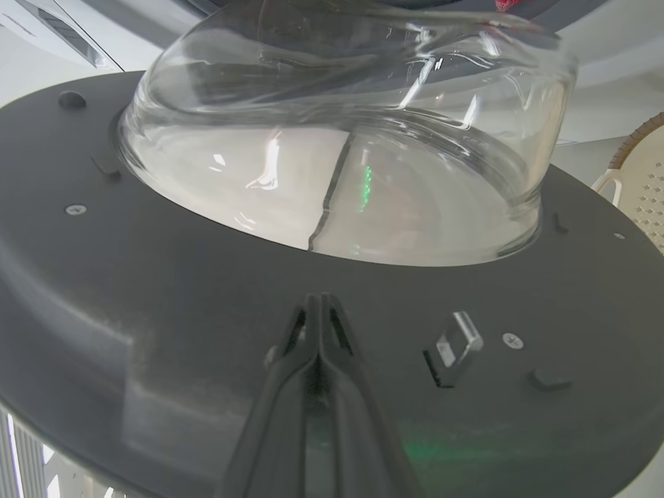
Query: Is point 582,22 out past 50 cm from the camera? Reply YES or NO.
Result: NO
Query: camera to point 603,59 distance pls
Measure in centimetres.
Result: The depth is 32.5 cm.
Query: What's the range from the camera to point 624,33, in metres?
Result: Looks like 0.286 m.
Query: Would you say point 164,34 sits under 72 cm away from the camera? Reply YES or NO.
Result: YES
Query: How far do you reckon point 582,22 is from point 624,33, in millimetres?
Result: Roughly 35 mm.
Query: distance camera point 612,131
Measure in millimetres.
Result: Approximately 469 mm.
